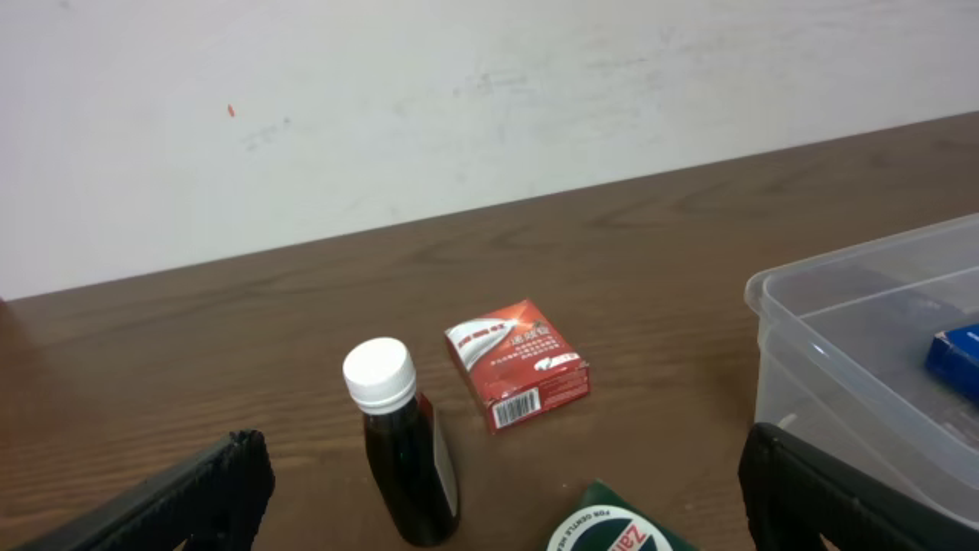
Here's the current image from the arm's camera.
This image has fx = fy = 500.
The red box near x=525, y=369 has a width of 6.7 centimeters.
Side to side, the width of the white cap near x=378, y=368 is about 2.8 centimeters.
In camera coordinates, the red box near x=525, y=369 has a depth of 31.5 centimeters.
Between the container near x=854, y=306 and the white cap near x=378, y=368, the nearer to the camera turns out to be the white cap.
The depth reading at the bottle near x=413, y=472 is 23.4 centimeters.
